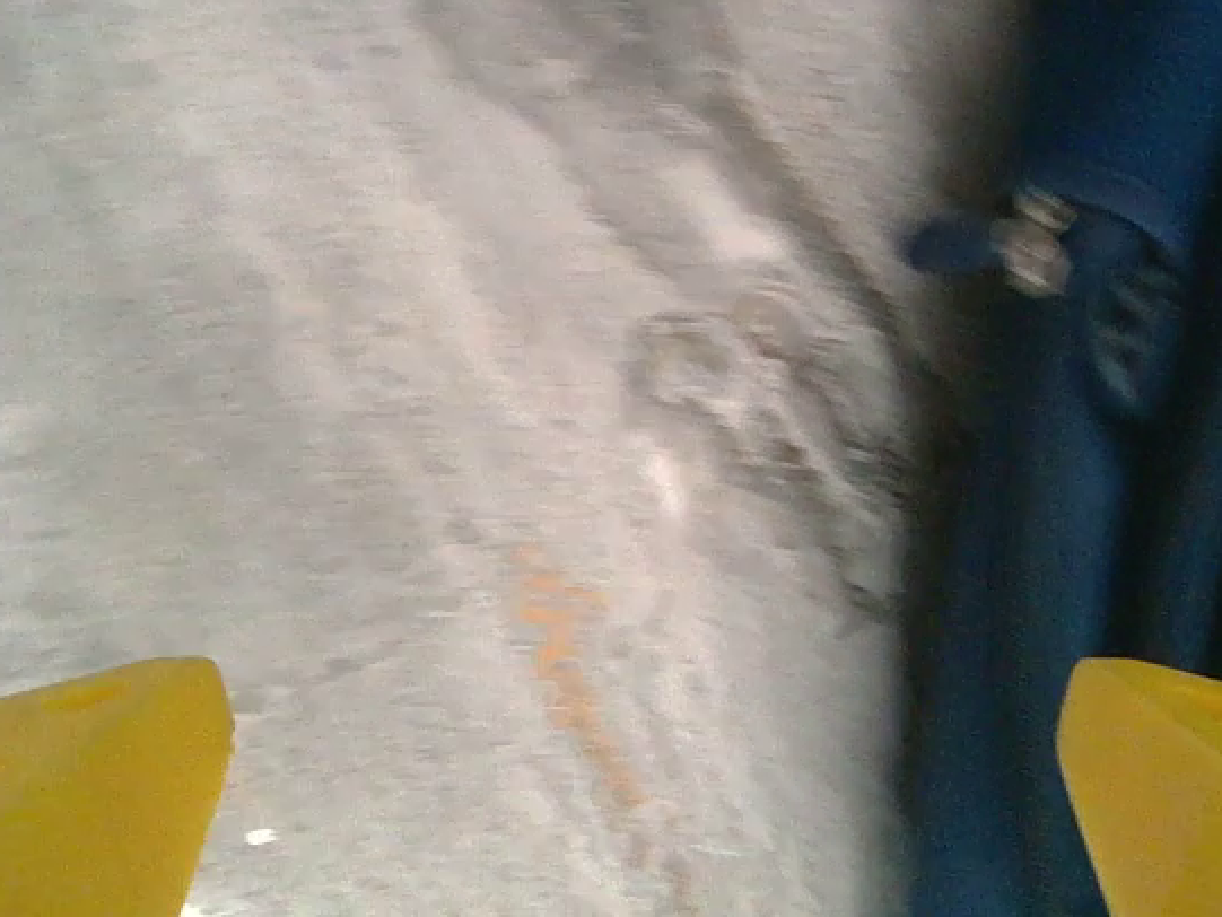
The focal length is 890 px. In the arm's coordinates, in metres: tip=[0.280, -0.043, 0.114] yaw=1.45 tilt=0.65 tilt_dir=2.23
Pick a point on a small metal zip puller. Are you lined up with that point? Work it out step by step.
Small metal zip puller: at (1028, 238)
Where the gripper would land, going straight down: (409, 545)
Offset right in the image ≈ 0.130 m
Offset up in the image ≈ 0.065 m
Image right, in the arm's axes = (cos(yaw), sin(yaw)) = (cos(1.45), sin(1.45)) = (0.121, 0.993)
Image up, in the arm's axes = (-sin(yaw), cos(yaw)) = (-0.993, 0.121)
Move = offset right × image right + offset up × image up = 0.130 × (0.121, 0.993) + 0.065 × (-0.993, 0.121) = (-0.049, 0.137) m
Target = tip + move = (0.280, -0.043) + (-0.049, 0.137) = (0.231, 0.094) m
Distance to move = √((-0.049)² + 0.137²) = 0.145 m
Lined up (within 0.02 m)? 0.145 ≥ 0.02, so no
